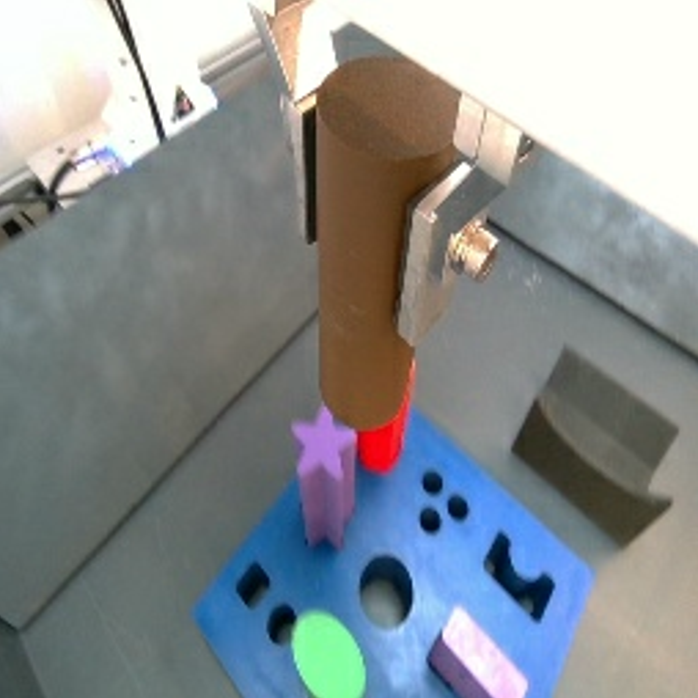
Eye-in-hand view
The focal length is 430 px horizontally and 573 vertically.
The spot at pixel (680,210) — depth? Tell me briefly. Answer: I'd estimate 6.1 cm.
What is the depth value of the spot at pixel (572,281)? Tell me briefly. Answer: It's roughly 57.3 cm from the lens.
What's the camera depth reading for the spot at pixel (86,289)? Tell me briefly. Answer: About 38.5 cm from the camera.
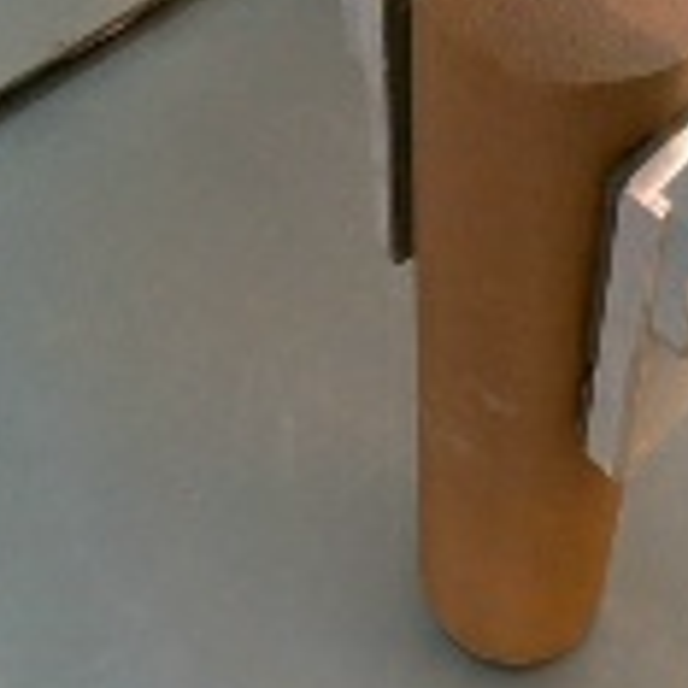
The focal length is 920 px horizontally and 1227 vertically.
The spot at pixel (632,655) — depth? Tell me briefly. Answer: I'd estimate 18.0 cm.
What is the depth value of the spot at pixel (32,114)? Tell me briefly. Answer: It's roughly 29.9 cm from the lens.
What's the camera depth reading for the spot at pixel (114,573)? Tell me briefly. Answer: About 20.4 cm from the camera.
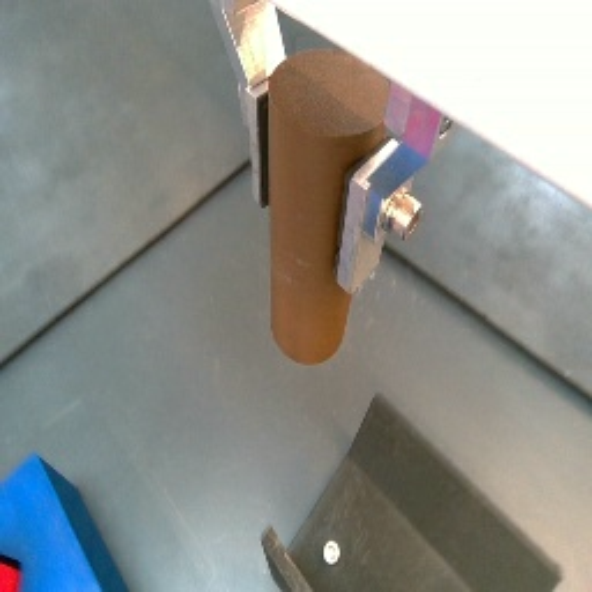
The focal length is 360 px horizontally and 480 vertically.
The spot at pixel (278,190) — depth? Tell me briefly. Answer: I'd estimate 14.1 cm.
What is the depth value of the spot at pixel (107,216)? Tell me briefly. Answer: It's roughly 34.6 cm from the lens.
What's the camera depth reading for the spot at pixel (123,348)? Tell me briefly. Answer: About 31.3 cm from the camera.
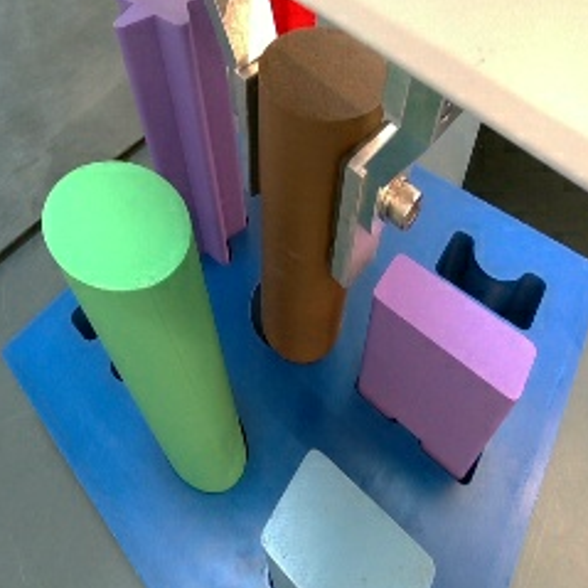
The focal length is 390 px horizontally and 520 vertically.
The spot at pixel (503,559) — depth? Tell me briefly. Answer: I'd estimate 14.4 cm.
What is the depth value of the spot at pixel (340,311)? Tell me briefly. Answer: It's roughly 17.6 cm from the lens.
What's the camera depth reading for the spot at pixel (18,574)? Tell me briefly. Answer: About 18.8 cm from the camera.
